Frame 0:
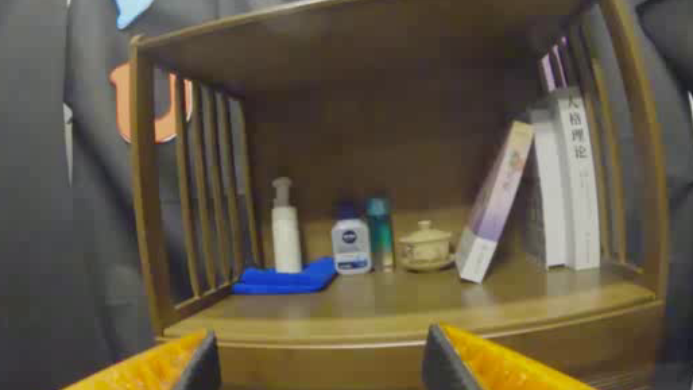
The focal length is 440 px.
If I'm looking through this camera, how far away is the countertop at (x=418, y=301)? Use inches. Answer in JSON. {"estimate_in": 20.0}
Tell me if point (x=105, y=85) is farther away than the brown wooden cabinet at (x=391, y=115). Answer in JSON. {"estimate": true}
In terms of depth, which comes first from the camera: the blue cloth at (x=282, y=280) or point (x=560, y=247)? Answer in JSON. {"estimate": "point (x=560, y=247)"}
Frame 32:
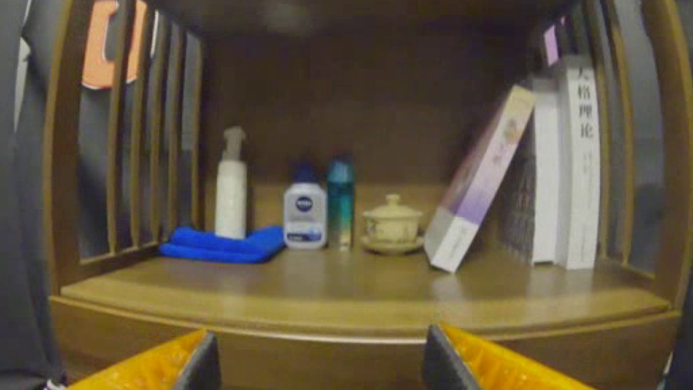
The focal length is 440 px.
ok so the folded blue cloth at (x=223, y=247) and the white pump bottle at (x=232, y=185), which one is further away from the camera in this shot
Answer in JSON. {"estimate": "white pump bottle"}
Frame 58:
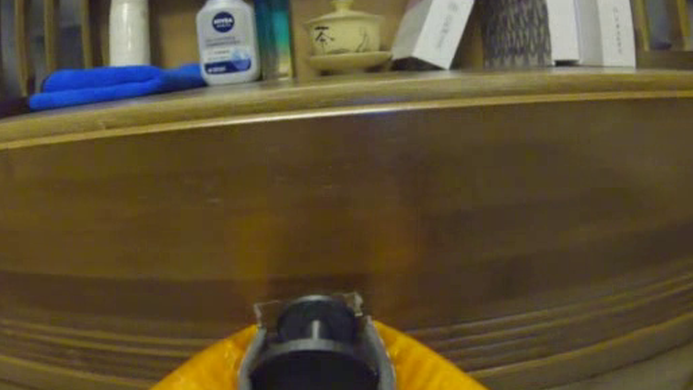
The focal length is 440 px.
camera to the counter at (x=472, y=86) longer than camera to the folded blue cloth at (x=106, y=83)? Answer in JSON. {"estimate": false}
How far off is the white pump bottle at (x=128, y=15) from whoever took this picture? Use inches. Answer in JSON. {"estimate_in": 14.9}
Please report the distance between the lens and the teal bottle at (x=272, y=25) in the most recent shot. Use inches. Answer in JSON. {"estimate_in": 16.4}
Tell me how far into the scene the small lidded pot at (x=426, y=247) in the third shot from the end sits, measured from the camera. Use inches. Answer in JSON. {"estimate_in": 25.6}
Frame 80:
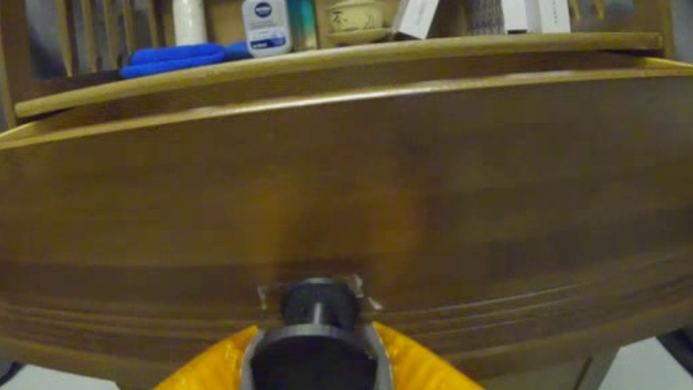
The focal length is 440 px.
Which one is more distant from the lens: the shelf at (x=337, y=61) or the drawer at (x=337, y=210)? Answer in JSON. {"estimate": "shelf"}
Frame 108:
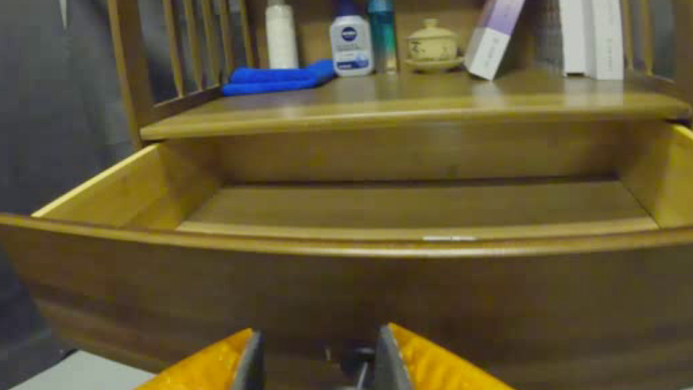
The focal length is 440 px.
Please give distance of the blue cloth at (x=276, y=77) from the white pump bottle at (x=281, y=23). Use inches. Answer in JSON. {"estimate_in": 5.1}
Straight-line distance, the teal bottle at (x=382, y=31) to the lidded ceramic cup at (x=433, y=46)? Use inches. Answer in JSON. {"estimate_in": 3.8}
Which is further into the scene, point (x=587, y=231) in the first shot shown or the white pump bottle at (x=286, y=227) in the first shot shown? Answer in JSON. {"estimate": "white pump bottle at (x=286, y=227) in the first shot shown"}
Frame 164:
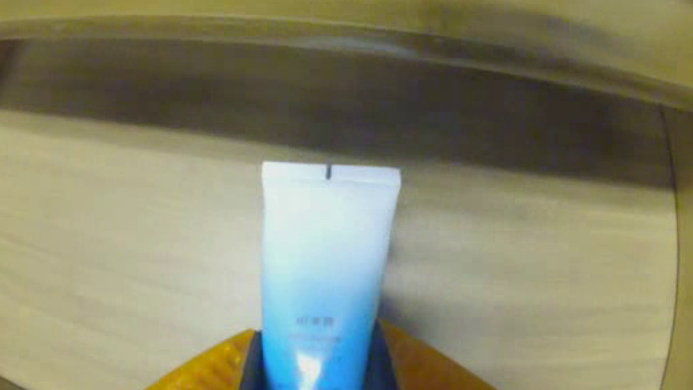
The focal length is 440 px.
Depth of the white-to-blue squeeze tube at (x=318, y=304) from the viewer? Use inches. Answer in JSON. {"estimate_in": 4.9}
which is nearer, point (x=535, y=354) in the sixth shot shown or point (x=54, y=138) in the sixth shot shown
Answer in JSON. {"estimate": "point (x=535, y=354) in the sixth shot shown"}
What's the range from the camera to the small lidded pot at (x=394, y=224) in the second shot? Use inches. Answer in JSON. {"estimate_in": 21.7}
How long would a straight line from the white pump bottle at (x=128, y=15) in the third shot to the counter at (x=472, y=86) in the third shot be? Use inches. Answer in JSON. {"estimate_in": 16.1}
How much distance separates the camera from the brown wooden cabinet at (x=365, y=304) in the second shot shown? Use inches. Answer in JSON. {"estimate_in": 14.4}
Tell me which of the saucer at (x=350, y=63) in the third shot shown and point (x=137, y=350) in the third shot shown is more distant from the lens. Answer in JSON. {"estimate": "saucer at (x=350, y=63) in the third shot shown"}
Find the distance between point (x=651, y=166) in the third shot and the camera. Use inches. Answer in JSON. {"estimate_in": 5.4}
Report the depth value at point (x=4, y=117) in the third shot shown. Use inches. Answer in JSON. {"estimate_in": 10.7}
